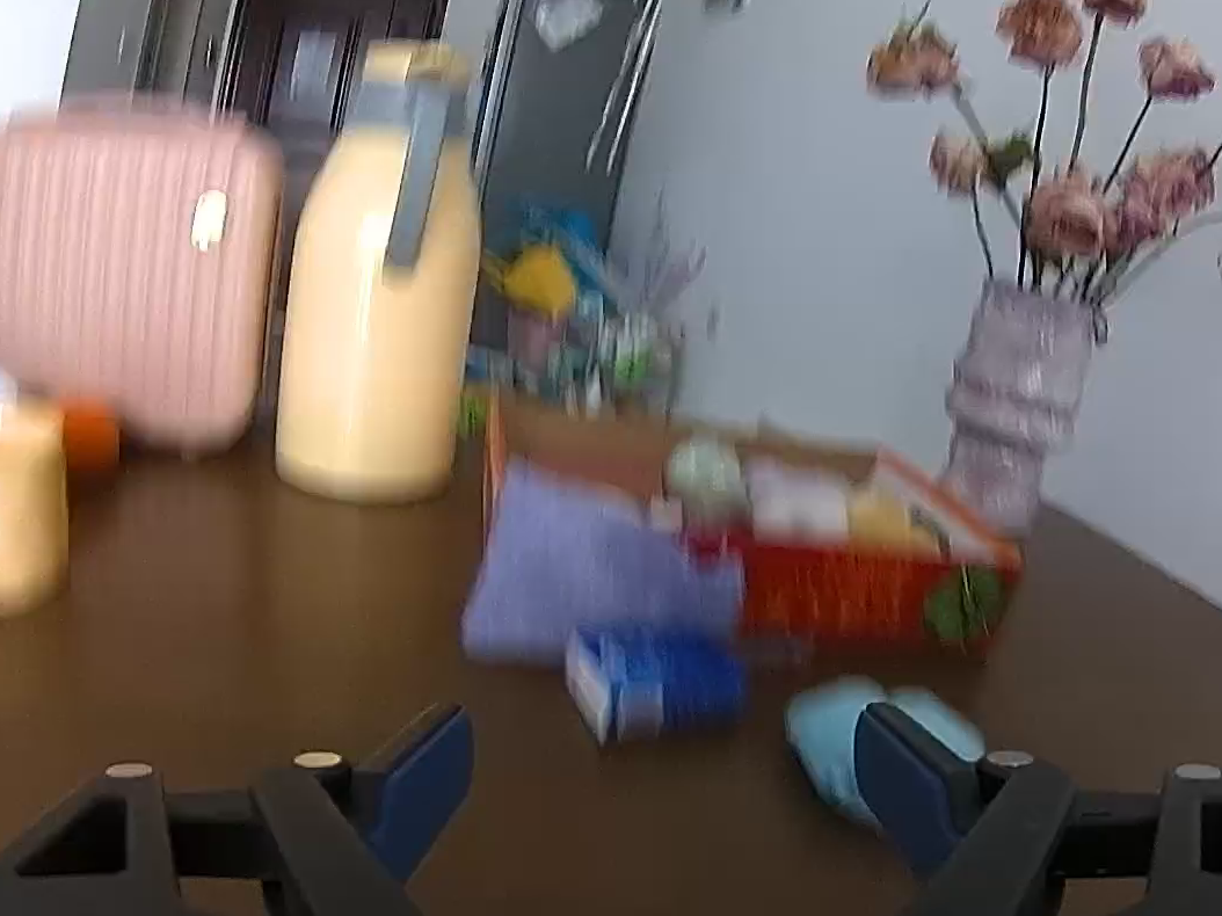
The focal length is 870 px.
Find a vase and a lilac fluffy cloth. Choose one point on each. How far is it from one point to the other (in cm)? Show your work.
Vase: at (1022, 369), depth ≈ 76.3 cm
Lilac fluffy cloth: at (571, 558), depth ≈ 40.8 cm
Difference in the image plane ≈ 40.9 cm
Depth difference = 76.3 − 40.8 = 35.5 cm
Distance = √(difference in the image plane² + depth difference²) = √(40.9² + 35.5²) = 54.2 cm
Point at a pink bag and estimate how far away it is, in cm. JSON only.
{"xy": [94, 249], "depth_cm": 49.9}
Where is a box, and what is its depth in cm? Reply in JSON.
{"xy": [835, 595], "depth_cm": 49.4}
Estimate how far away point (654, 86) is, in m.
2.84
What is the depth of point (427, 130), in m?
0.49
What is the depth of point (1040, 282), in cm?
73.6
